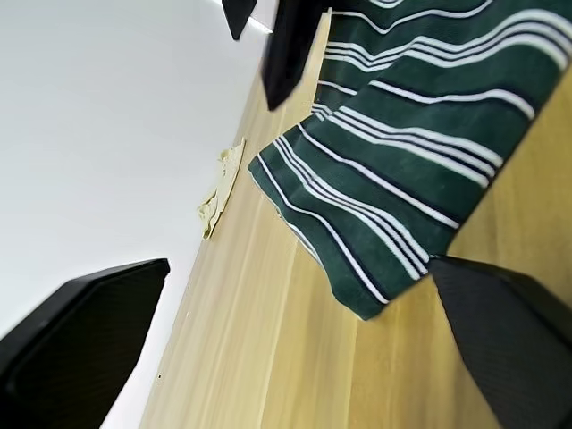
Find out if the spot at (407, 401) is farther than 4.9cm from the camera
yes
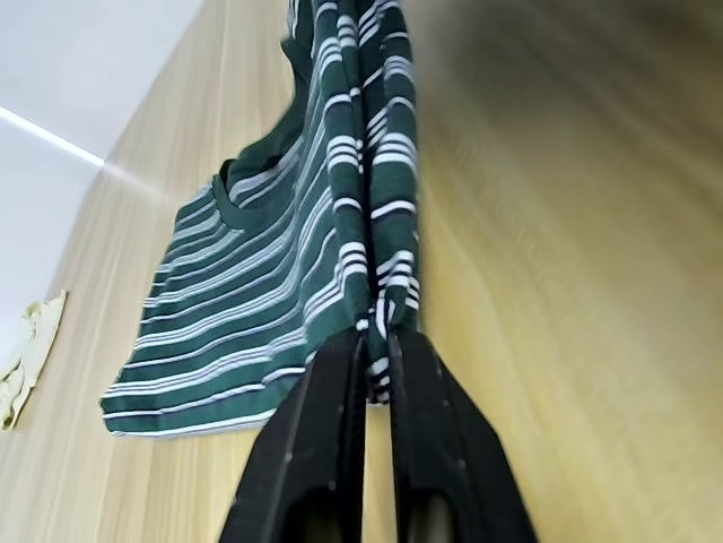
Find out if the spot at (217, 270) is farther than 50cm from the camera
no
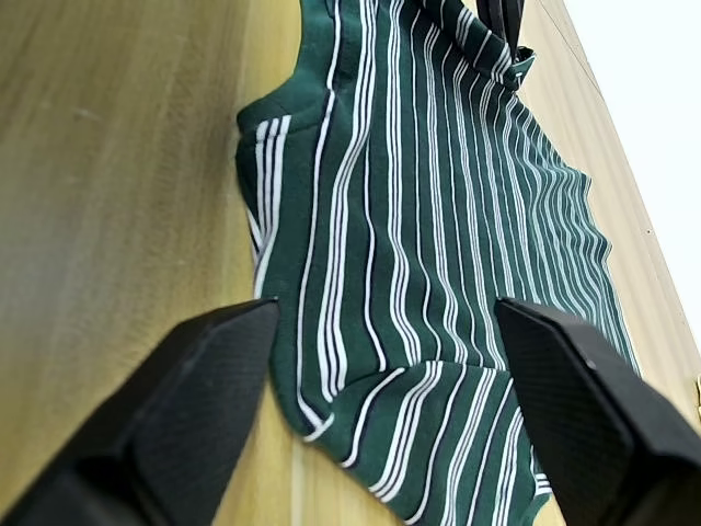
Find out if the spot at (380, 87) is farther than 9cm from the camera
yes
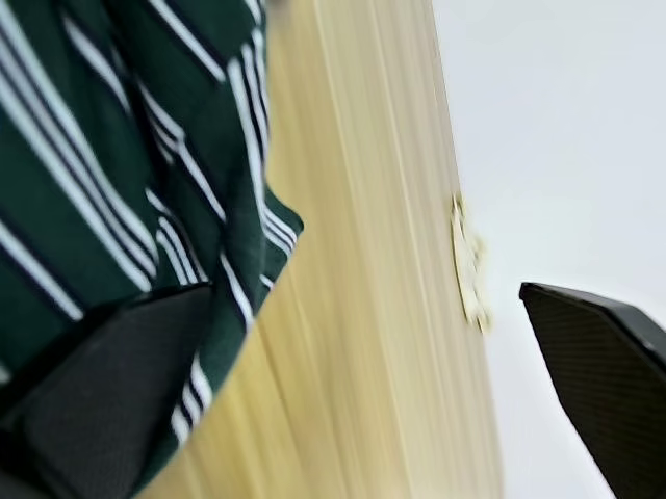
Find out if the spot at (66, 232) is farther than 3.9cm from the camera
yes
